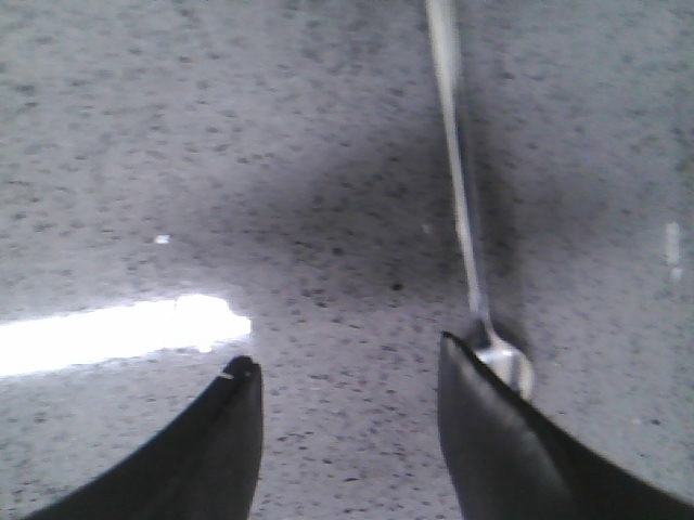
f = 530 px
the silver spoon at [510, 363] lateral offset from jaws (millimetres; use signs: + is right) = 63
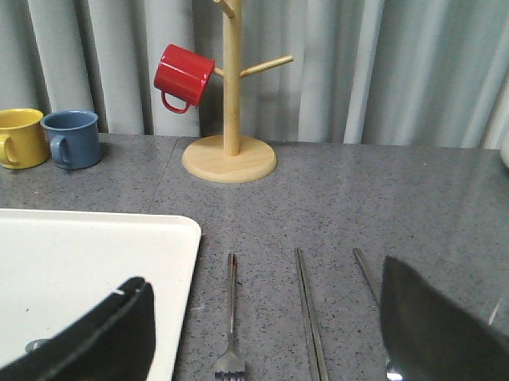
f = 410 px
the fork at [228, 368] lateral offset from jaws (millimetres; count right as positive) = -32
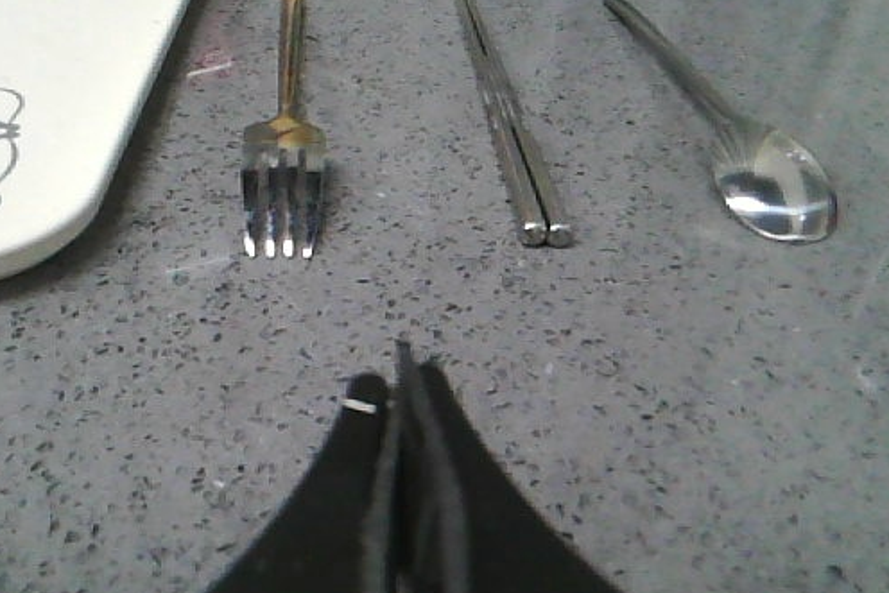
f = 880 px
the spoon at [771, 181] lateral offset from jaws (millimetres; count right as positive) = 115
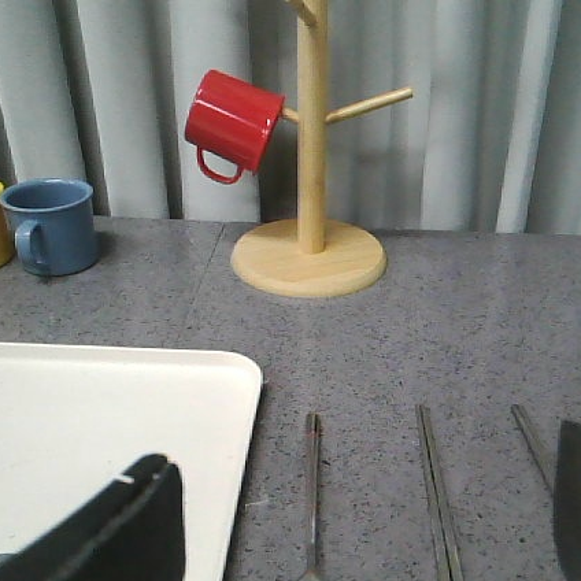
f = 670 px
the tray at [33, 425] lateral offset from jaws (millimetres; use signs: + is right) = -217
